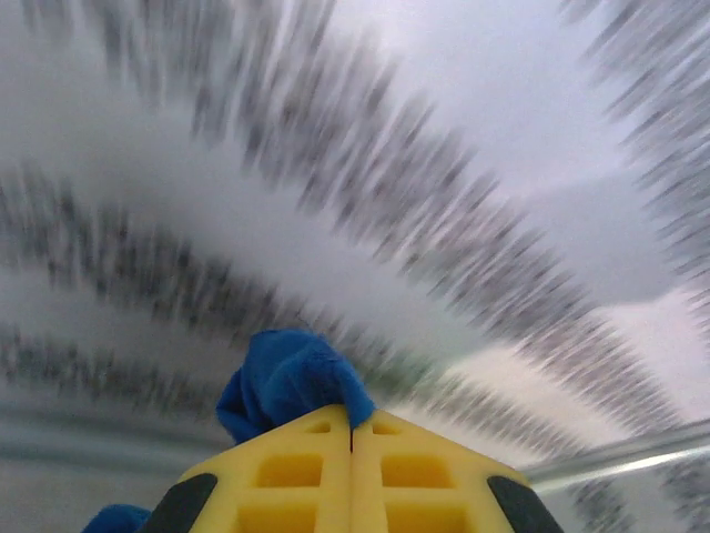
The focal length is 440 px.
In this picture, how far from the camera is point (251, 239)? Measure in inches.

About 9.0 inches

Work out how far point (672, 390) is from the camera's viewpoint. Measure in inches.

About 20.4 inches

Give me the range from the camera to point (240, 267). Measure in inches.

About 9.6 inches

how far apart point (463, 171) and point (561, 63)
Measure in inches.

About 2.3 inches

